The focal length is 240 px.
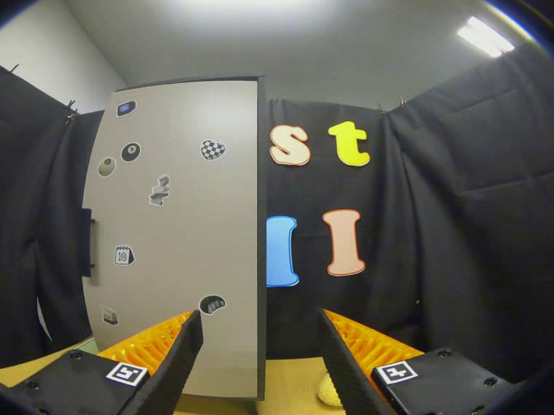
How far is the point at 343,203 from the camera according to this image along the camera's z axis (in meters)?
0.936

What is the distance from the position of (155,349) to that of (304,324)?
855 mm

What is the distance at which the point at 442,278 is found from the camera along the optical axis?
2.196 feet

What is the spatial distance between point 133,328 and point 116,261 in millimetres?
149

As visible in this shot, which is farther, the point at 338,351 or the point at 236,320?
the point at 236,320

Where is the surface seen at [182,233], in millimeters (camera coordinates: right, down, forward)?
(-148, 45, 341)

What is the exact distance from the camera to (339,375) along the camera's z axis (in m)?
0.086

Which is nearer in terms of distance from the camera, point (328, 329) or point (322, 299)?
point (328, 329)

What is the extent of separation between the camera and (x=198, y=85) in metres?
0.399

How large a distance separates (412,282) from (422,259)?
0.388 ft

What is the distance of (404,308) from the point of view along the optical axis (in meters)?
0.768

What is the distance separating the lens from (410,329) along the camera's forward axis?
0.735 metres

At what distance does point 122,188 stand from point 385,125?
119.0 cm

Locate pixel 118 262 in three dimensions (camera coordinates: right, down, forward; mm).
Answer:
(-282, 110, 336)

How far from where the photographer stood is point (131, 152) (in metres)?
0.374

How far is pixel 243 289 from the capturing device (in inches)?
12.66
